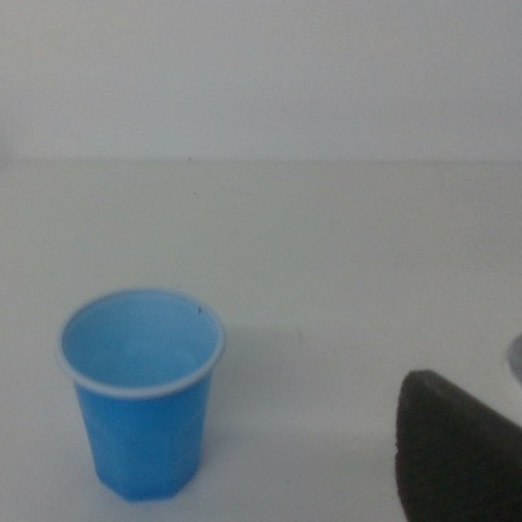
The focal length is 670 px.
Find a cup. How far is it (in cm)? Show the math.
Pixel: (142, 340)
Endpoints: (111, 489), (153, 290)
Size in pixels = sqrt((153 - 111)^2 + (489 - 290)^2) = 203 px
Physical size ≈ 9.1 cm
Depth = focal length * physical size / size in pixels = 670 * 9.1 / 203 = 30.0 cm
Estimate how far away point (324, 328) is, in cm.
41.1
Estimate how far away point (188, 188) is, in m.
0.581
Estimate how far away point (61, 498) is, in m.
0.308
